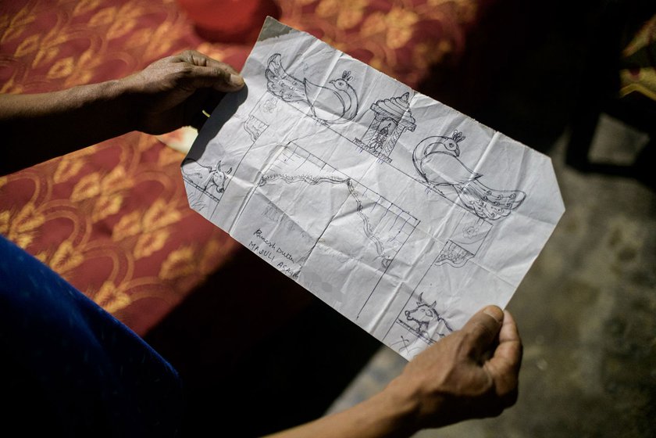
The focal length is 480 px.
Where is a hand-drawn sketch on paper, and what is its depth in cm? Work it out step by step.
Location: (369, 191)
Opposite edges: (213, 113), (525, 272)
Size in the image = √((525 − 213)² + (272 − 113)²) = 350 px
Real size ≈ 34.0 cm
Depth = focal length × real size / size in the image = 480 × 34.0 / 350 = 46.6 cm
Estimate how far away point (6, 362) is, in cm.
36.6
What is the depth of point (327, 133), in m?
0.48
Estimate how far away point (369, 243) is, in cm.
45.5
